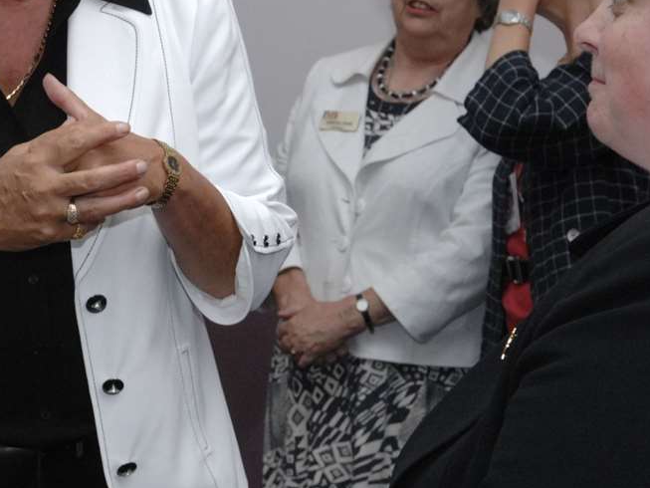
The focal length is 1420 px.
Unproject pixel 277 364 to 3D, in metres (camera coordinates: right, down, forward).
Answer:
(-0.11, 0.28, 3.33)

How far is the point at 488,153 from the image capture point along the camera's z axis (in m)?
3.17

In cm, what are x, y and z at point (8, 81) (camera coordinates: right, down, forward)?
(-42, -22, 185)

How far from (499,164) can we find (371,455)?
2.18ft

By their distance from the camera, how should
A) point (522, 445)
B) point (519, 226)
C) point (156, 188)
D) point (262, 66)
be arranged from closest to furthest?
1. point (522, 445)
2. point (156, 188)
3. point (519, 226)
4. point (262, 66)

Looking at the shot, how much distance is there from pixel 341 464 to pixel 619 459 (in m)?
1.93

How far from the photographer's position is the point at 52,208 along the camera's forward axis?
158 centimetres

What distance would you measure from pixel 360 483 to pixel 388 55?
3.41 ft

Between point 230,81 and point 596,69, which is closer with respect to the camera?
point 596,69

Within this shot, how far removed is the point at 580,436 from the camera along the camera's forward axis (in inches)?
47.1

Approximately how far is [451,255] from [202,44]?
1.28 meters

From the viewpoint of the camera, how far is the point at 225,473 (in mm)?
1908

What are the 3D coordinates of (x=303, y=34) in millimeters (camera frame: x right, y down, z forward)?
(-73, -712, 4842)

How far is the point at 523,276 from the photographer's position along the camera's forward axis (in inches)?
110

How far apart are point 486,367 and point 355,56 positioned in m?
1.99

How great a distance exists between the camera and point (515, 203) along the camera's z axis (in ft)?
9.60

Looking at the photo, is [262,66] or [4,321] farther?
[262,66]

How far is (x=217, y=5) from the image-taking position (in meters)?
1.96

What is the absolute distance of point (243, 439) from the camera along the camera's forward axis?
4.44 metres

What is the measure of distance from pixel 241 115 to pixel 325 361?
1326mm

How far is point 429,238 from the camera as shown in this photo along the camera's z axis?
319cm

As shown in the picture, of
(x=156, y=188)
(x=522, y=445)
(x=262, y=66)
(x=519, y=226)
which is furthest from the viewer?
(x=262, y=66)

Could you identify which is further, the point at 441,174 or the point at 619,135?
the point at 441,174
